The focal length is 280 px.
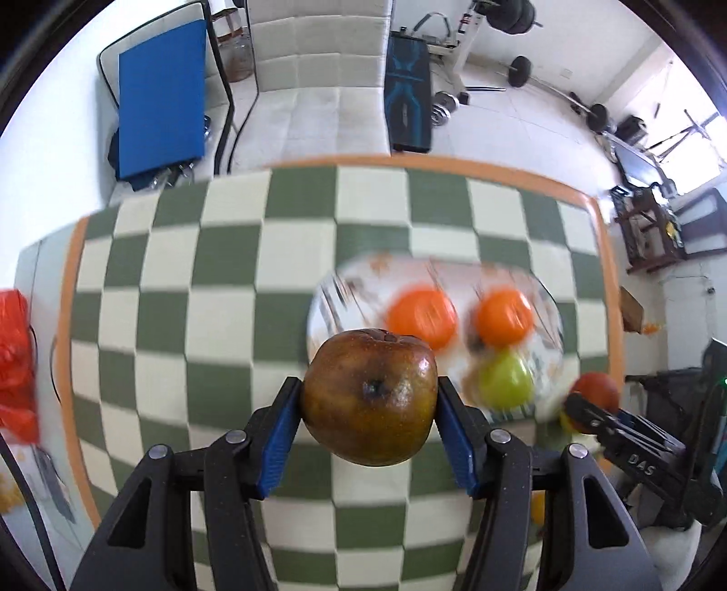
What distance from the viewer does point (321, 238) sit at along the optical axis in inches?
11.11

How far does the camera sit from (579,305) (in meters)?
0.302

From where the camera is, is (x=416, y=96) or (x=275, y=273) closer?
(x=275, y=273)

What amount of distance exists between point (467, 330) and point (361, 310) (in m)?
0.111

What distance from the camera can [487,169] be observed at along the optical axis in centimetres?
31.7

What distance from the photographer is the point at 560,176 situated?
123.2 cm

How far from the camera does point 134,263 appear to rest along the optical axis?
10.16 inches

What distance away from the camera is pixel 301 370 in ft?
0.859

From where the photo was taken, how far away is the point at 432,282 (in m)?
0.272

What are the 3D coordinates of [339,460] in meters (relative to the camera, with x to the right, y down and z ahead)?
(-0.026, 0.153, 0.251)

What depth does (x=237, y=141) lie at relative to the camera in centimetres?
61.4

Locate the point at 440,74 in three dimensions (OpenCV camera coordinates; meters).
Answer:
(0.493, -1.523, 1.290)

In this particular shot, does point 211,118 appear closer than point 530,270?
No

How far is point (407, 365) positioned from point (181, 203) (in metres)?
0.335

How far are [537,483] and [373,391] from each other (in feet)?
0.215

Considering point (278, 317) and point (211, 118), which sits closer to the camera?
point (278, 317)

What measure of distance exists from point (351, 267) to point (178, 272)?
0.651 ft
